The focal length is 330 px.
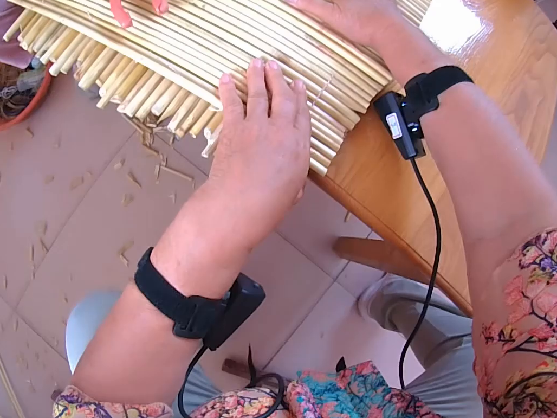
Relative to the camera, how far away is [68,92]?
684 millimetres

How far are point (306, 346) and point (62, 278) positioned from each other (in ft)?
2.045

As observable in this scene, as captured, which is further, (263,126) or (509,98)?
(509,98)

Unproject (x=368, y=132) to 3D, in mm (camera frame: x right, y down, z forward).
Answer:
(93, -79, 331)

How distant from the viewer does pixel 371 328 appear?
0.732m

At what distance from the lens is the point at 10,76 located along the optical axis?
624mm

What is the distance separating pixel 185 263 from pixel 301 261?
0.746 m

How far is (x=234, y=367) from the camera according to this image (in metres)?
0.715

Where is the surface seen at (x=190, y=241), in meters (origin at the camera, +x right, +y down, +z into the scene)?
(-0.059, 0.021, 0.218)

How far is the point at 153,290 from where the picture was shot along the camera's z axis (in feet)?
0.728

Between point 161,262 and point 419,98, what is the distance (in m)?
0.246

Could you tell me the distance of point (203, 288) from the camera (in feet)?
0.733

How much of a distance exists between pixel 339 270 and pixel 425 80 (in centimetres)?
60.9

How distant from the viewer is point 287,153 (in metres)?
0.247

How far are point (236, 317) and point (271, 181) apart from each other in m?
0.126

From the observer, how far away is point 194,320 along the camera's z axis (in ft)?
0.743

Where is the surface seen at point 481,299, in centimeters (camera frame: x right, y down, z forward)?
(14.8, 6.1, 20.1)

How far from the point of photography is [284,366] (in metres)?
0.737

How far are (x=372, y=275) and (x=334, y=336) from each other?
179 millimetres
